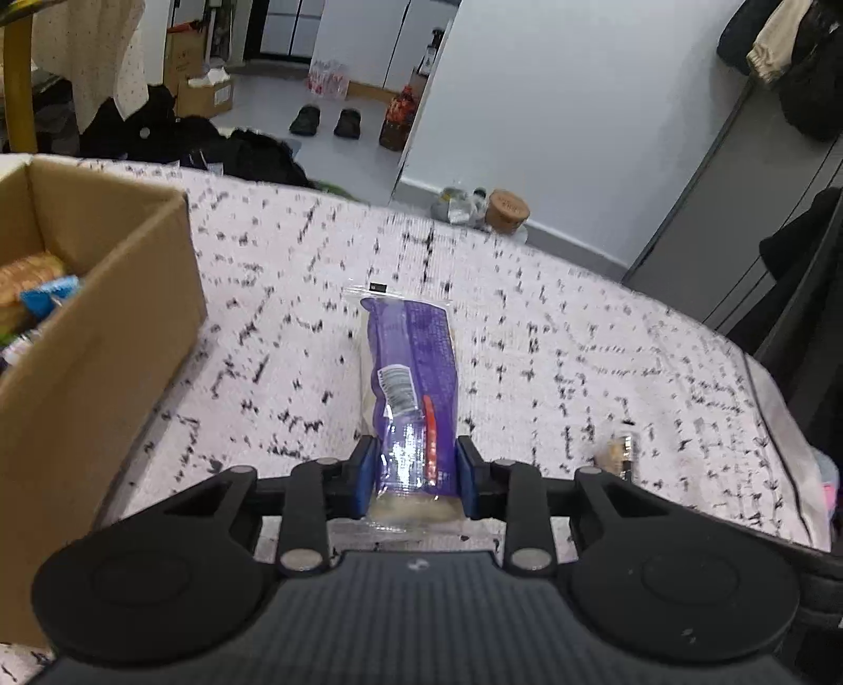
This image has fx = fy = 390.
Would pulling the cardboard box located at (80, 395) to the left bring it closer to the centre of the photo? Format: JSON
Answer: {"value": "no"}
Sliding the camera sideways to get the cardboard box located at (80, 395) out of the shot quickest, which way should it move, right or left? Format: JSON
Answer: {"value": "right"}
